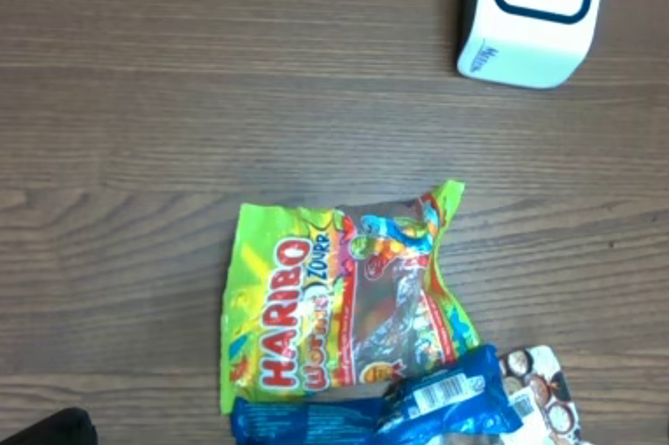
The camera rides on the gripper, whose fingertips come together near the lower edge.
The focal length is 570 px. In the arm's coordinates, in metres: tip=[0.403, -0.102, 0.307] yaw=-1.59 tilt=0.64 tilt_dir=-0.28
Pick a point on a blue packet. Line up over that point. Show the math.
Blue packet: at (307, 442)
Going straight down, the gripper lands at: (300, 360)
Offset right in the image ~ 0.006 m
Offset up in the image ~ -0.050 m
Image right, in the arm's axes = (cos(yaw), sin(yaw)) = (cos(-1.59), sin(-1.59)) = (-0.019, -1.000)
Image up, in the arm's axes = (-sin(yaw), cos(yaw)) = (1.000, -0.019)
Move = offset right * image right + offset up * image up = 0.006 * (-0.019, -1.000) + (-0.050) * (1.000, -0.019) = (-0.050, -0.005) m
Goal = tip + move = (0.403, -0.102) + (-0.050, -0.005) = (0.353, -0.107) m
Length of the move = sqrt((-0.050)**2 + (-0.005)**2) = 0.050 m
Lined up before moving (within 0.02 m)? 0.050 >= 0.02, so no
